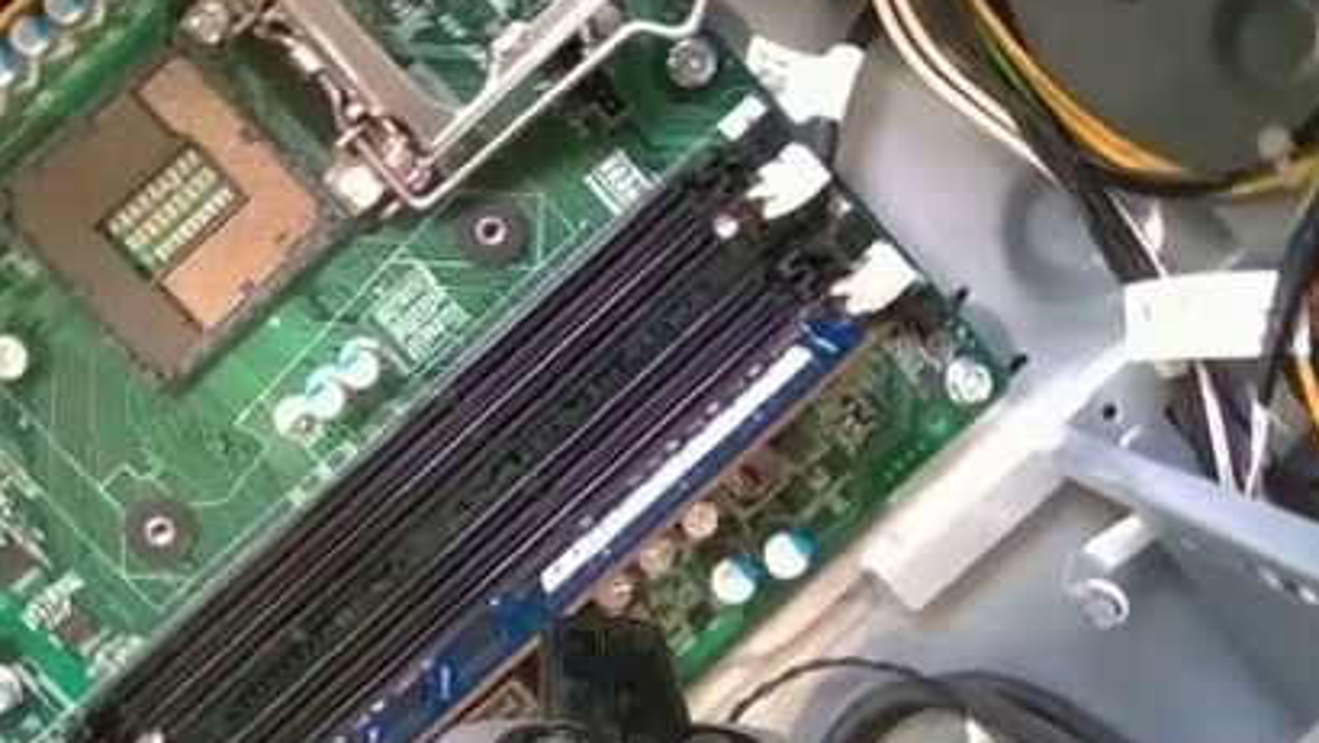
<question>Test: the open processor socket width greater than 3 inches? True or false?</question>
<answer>false</answer>
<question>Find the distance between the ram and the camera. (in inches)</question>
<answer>Approximately 7.4 inches.</answer>
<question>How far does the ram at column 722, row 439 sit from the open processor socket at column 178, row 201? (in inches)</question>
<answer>Somewhere around 3.7 inches.</answer>
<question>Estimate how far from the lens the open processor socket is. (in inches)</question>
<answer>About 8.1 inches from the camera.</answer>
